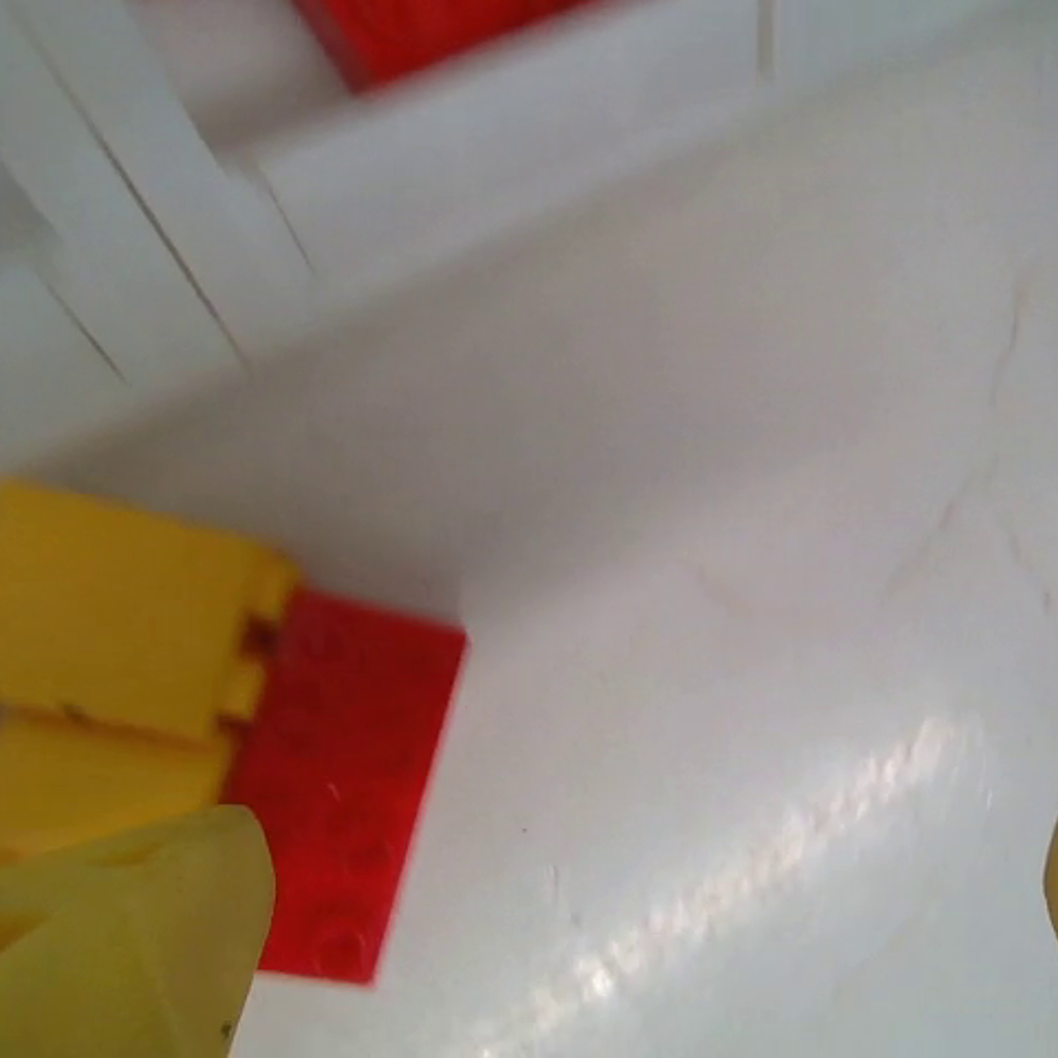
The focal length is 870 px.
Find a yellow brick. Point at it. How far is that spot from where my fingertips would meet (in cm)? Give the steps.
Where the fingertips would meet: pixel (657, 850), depth ≈ 9.4 cm
Yellow brick: pixel (100, 611), depth ≈ 12.9 cm
Ahead = object depth - fingertip depth = 12.9 - 9.4 = 3.5 cm
Right of the fingertips ≈ -8.3 cm
Down from the fingertips ≈ -2.2 cm
Total distance = sqrt(ahead^2 + right^2 + down^2) = sqrt(3.5^2 + (-8.3)^2 + (-2.2)^2) = 9.3 cm
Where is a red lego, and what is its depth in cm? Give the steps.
Pixel: (329, 770)
Edge pixels: (275, 970), (375, 609)
Size in the image = sqrt((375 - 275)^2 + (970 - 609)^2) = 375 px
Real size ≈ 6.3 cm
Distance = focal length * real size / size in the image = 870 * 6.3 / 375 = 14.6 cm
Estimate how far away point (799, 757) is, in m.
0.193
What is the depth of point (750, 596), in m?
0.191
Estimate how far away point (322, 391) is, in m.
0.169
